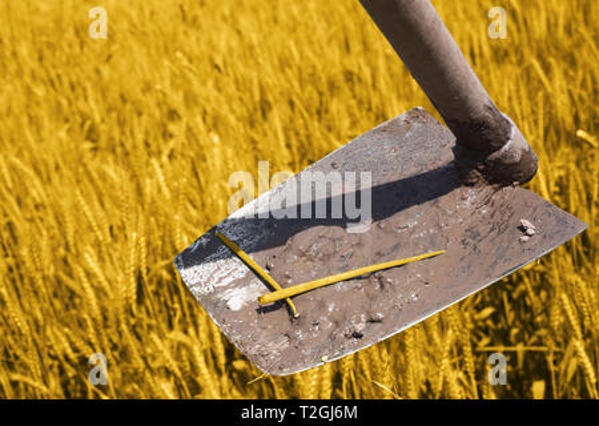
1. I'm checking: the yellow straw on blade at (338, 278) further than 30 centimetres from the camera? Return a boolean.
True
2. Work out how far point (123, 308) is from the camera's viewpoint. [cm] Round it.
Approximately 70 centimetres
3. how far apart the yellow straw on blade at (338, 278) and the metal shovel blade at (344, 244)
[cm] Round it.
Approximately 4 centimetres
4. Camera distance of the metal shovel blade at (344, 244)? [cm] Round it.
Approximately 61 centimetres
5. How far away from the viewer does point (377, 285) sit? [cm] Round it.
Approximately 58 centimetres
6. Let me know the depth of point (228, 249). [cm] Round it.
Approximately 62 centimetres
